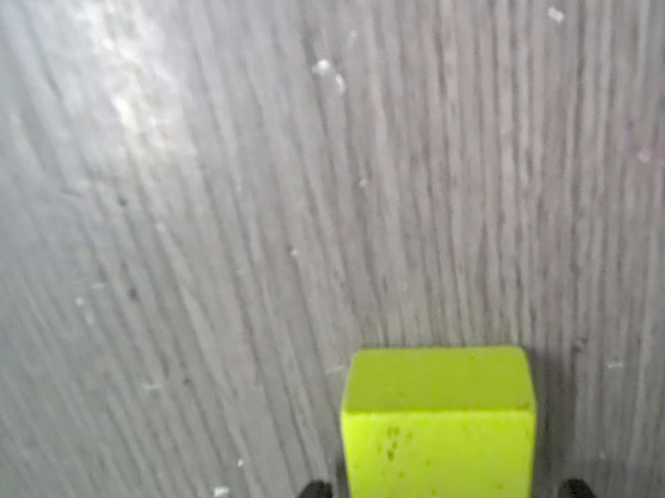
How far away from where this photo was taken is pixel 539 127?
66 mm

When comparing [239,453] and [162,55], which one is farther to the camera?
[239,453]

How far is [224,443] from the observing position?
10.5 cm

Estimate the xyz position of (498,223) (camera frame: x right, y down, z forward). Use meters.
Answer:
(0.025, -0.004, 0.074)

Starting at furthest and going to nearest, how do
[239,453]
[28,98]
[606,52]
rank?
[239,453] → [28,98] → [606,52]

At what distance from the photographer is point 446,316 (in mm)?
83

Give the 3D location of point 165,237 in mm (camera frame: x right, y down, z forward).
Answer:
(-24, -2, 87)

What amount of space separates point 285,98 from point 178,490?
0.078 m

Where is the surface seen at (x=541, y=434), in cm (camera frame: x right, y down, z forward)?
(3.9, 3.2, 9.0)

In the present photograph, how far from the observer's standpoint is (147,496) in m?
0.115

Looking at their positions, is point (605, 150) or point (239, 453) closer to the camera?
point (605, 150)

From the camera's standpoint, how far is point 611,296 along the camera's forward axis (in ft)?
0.245

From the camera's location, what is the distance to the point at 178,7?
71mm

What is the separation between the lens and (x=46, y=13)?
0.246 ft

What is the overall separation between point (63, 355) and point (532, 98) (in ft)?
0.288

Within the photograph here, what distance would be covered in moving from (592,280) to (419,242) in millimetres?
29

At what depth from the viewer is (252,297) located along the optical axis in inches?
3.48

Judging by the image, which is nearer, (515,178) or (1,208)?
(515,178)

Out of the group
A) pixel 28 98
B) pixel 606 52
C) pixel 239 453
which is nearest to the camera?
pixel 606 52

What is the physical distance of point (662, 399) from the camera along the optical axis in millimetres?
81

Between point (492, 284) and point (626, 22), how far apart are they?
0.041m

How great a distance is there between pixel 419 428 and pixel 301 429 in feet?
0.101

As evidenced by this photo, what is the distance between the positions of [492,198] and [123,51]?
2.11 inches
